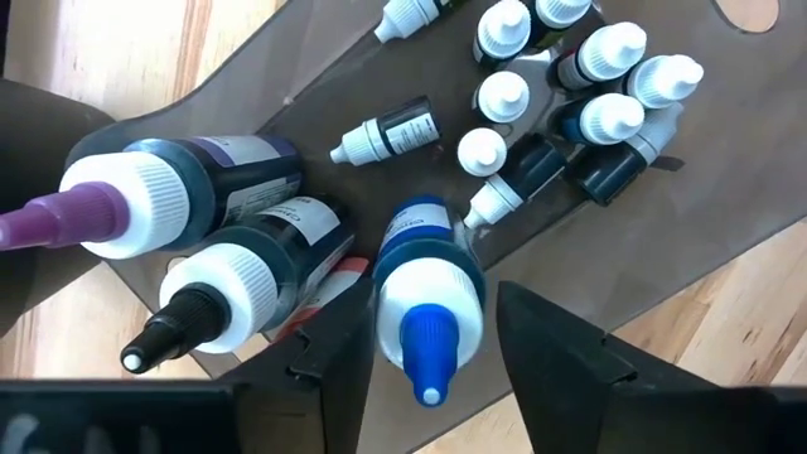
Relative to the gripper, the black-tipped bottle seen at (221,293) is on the left.
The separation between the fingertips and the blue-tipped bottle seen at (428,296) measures 1.5 cm.
